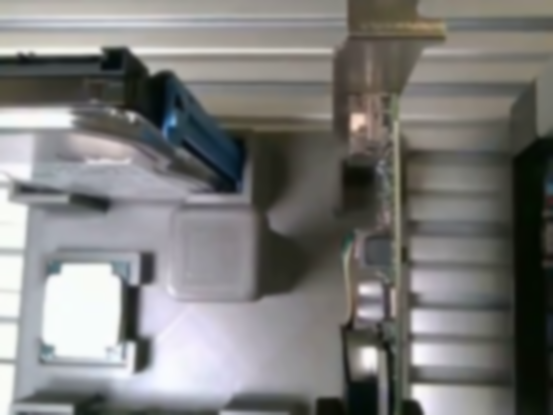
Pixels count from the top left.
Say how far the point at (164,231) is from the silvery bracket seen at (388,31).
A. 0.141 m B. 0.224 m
B

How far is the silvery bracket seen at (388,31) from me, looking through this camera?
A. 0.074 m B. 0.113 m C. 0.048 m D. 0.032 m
B

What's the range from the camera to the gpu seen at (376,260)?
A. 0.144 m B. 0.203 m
A

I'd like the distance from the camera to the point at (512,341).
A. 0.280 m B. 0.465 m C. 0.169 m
A

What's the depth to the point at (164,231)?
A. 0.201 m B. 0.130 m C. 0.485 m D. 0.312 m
D

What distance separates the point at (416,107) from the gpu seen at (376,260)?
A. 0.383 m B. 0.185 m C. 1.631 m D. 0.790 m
B

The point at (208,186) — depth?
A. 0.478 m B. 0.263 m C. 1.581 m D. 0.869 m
B

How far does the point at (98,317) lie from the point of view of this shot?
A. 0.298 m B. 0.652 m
A

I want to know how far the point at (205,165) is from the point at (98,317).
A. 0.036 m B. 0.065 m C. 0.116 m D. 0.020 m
C

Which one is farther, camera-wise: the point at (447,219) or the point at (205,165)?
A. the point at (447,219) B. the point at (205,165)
A

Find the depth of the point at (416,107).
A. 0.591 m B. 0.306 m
B

